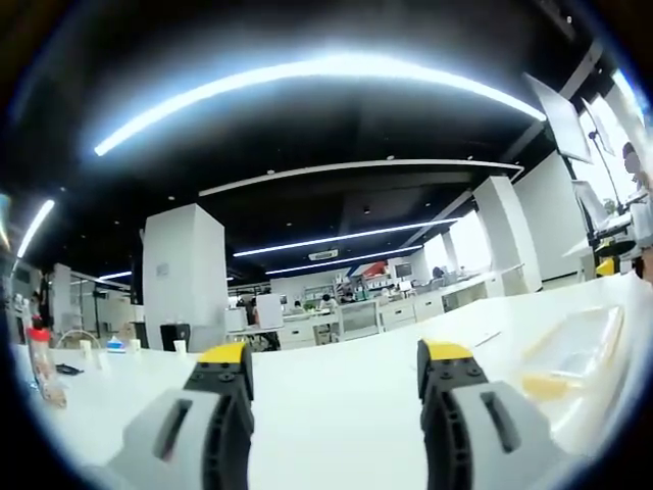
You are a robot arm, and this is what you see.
the point at (498, 244) z distance from camera: 3.53 m.
farther from camera (the point at (430, 244) vs the point at (295, 187)): The point at (430, 244).
the point at (419, 109) or the point at (336, 261) nearer camera: The point at (419, 109).
